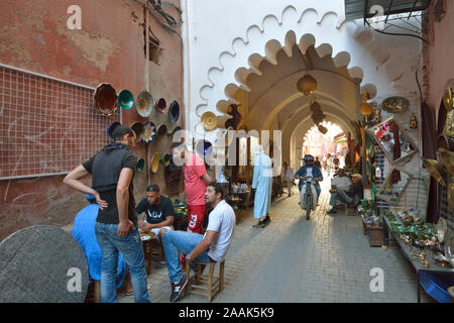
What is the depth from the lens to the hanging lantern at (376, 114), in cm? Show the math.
Edge pixels: (376, 108), (376, 121)
Real span parallel to the image plane ≈ 22.8 cm
Span in the image = 121 - 108 = 13 px
Focal length ≈ 300 px
Depth = focal length × real span / span in the image = 300 × 22.8 / 13 = 526.2 cm
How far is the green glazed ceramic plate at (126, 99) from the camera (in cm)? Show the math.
Edge pixels: (126, 89), (126, 110)
Real span parallel to the image plane ≈ 30.8 cm
Span in the image = 110 - 89 = 21 px
Depth = focal length × real span / span in the image = 300 × 30.8 / 21 = 440.0 cm
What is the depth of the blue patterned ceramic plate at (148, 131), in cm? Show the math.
Edge pixels: (151, 121), (147, 143)
Real span parallel to the image plane ≈ 38.1 cm
Span in the image = √((151 - 147)² + (143 - 121)²) = 22 px
Depth = focal length × real span / span in the image = 300 × 38.1 / 22 = 519.5 cm
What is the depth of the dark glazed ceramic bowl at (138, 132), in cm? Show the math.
Edge pixels: (137, 121), (137, 142)
Real span parallel to the image plane ≈ 32.4 cm
Span in the image = 142 - 121 = 21 px
Depth = focal length × real span / span in the image = 300 × 32.4 / 21 = 462.9 cm
